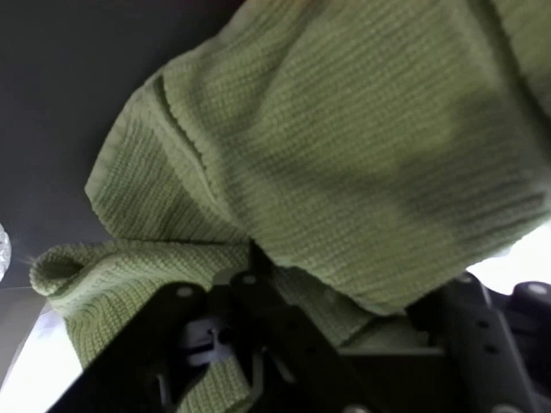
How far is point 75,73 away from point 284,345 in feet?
0.414

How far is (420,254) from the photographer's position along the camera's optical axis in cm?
12.0

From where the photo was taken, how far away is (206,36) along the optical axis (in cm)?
14.4

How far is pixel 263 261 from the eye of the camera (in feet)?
0.464

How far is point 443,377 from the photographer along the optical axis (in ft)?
0.295

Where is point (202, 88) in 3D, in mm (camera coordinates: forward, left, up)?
(140, 24, 40)

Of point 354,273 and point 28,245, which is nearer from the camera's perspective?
point 354,273

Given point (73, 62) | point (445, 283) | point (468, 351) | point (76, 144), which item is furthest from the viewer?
point (76, 144)

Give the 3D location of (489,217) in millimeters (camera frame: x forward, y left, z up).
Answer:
(110, -54, -3)

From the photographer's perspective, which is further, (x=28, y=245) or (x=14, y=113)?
(x=28, y=245)

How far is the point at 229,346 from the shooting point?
119mm

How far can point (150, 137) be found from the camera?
6.39 inches

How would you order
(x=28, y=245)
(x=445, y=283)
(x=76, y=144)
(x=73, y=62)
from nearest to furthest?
(x=445, y=283) → (x=73, y=62) → (x=76, y=144) → (x=28, y=245)

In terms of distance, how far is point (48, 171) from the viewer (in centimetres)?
19.0

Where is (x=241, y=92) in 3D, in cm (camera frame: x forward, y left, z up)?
(13.6, 1.1, 3.7)

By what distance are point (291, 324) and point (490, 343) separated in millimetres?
43

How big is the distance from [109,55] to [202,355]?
10.8 cm

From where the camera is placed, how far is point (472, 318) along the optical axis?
101 mm

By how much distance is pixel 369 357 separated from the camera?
9.6 cm

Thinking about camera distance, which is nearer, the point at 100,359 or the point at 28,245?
the point at 100,359

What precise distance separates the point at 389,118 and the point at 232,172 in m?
0.052

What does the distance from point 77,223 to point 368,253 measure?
0.533 feet
